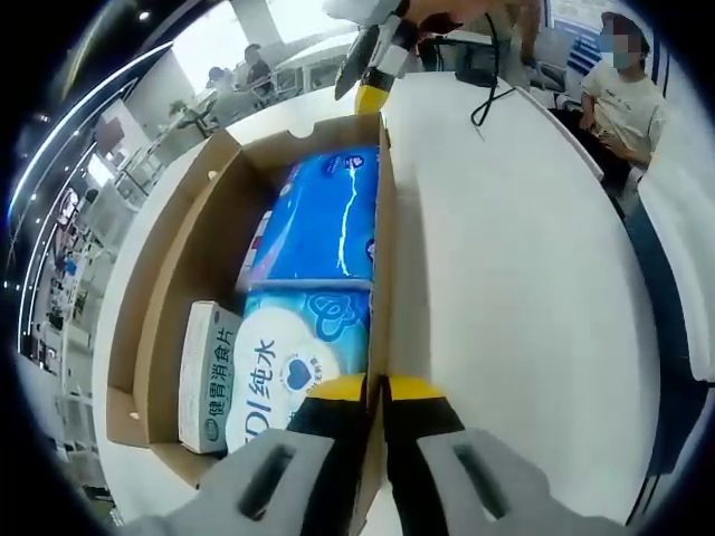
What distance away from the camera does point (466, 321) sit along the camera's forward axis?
0.165 metres

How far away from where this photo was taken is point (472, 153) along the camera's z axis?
243 millimetres

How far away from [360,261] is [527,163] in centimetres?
25.2

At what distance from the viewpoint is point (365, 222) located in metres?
0.152

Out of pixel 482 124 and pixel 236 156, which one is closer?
pixel 236 156

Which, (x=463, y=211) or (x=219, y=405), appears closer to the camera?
(x=219, y=405)

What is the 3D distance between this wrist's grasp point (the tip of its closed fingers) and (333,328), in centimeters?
2.7

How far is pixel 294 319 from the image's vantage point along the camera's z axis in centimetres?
12.8

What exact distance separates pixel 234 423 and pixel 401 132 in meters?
0.368

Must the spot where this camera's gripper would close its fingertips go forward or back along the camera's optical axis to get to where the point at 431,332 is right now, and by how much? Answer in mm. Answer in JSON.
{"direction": "forward", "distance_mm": 43}

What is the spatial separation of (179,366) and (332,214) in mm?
167

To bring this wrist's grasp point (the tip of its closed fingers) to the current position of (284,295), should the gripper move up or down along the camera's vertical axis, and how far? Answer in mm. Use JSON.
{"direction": "up", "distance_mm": 37}

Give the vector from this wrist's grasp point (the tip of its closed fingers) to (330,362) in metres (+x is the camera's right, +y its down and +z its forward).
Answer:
(-0.017, -0.006, -0.011)

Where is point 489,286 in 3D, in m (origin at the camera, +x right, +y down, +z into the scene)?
(0.096, 0.009, 0.172)

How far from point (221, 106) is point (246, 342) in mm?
3435

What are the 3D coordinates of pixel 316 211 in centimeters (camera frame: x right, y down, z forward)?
(-3.8, -4.6, 16.4)

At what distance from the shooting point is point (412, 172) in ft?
0.806

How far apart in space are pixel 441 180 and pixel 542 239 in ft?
0.398

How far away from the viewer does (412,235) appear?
20.9cm

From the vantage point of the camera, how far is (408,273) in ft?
0.634

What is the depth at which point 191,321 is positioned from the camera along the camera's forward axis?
14.0 cm

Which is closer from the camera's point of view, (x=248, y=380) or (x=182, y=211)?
(x=248, y=380)

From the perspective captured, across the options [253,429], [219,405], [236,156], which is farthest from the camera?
[236,156]

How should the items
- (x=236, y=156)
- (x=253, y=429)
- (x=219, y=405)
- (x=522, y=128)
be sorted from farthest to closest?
(x=522, y=128) > (x=236, y=156) > (x=219, y=405) > (x=253, y=429)

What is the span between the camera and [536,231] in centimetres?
18.1

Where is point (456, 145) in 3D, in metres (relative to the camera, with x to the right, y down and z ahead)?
(0.111, -0.164, 0.255)

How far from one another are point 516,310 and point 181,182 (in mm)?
421
